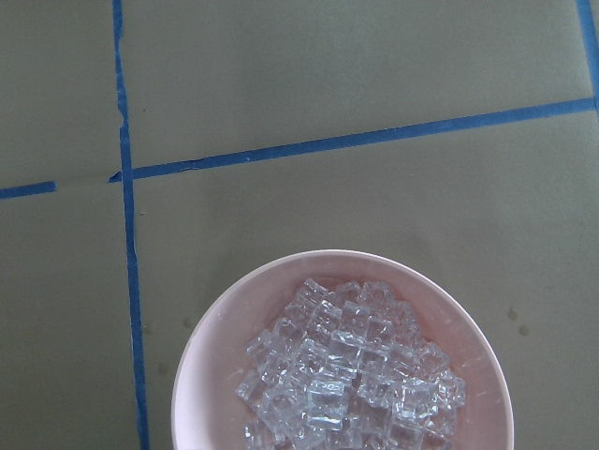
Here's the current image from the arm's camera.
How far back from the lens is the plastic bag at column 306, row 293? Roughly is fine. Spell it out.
Plastic bag not visible.
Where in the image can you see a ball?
Can't see any ball.
Locate any ice with one point.
column 351, row 376
What is the depth value of point column 97, row 112? Roughly is fine. Spell it out.
Forty-one centimetres.
